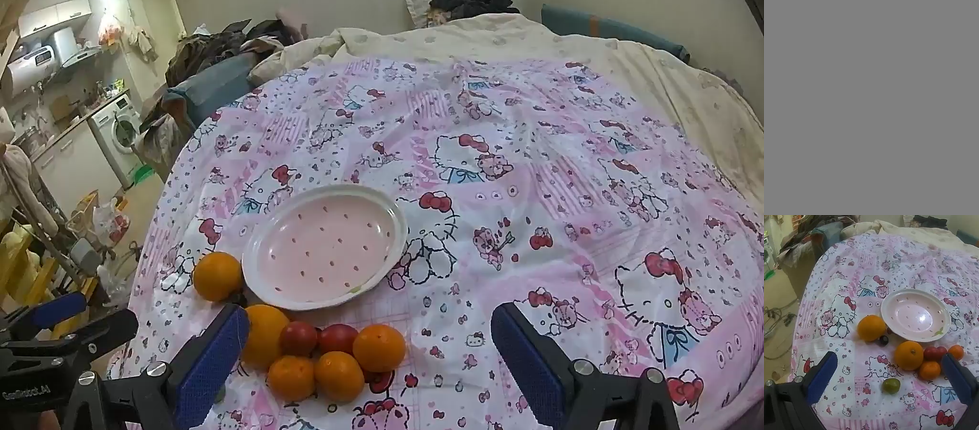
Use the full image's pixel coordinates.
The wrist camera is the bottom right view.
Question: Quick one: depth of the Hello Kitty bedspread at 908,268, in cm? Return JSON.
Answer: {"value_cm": 48.6}

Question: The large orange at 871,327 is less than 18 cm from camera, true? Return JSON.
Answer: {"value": false}

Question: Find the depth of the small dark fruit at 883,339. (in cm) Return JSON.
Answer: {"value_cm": 27.5}

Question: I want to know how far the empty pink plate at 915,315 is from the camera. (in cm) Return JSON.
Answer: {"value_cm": 34.2}

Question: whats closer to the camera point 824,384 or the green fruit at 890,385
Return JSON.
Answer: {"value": "point 824,384"}

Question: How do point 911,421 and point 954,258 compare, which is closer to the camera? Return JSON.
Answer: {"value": "point 911,421"}

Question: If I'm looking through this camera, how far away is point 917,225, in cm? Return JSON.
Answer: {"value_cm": 109.4}

